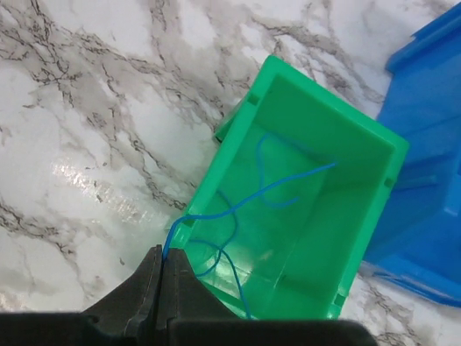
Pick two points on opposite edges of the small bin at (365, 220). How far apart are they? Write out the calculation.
Physical size ~ 12.0 cm
Edges: (209, 166), (371, 236)
Size in pixels = sqrt((371 - 209)**2 + (236 - 166)**2) = 176 px
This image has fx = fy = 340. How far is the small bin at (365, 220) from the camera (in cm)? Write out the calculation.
Distance = focal length * physical size / size in pixels = 340 * 12.0 / 176 = 23.2 cm
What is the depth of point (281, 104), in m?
0.253
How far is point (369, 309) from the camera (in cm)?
31.5
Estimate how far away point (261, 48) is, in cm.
30.9
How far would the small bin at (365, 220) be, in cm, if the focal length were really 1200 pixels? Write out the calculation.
Distance = focal length * physical size / size in pixels = 1200 * 12.0 / 176 = 81.8 cm
